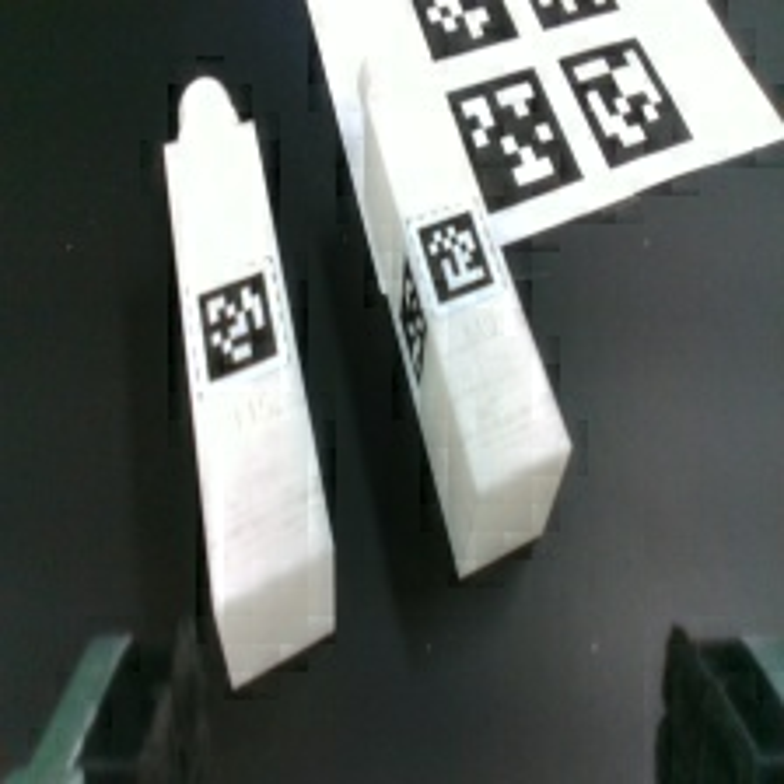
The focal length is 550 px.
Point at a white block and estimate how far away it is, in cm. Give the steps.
Position in the image: (264, 495)
Edges: (189, 386), (297, 374)
Span in pixels = √((297 - 189)² + (386 - 374)²) = 109 px
True span ≈ 3.0 cm
Distance from the camera = focal length × true span / span in pixels = 550 × 3.0 / 109 = 15.1 cm
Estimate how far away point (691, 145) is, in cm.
25.9
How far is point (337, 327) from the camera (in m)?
0.207
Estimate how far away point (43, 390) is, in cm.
18.9
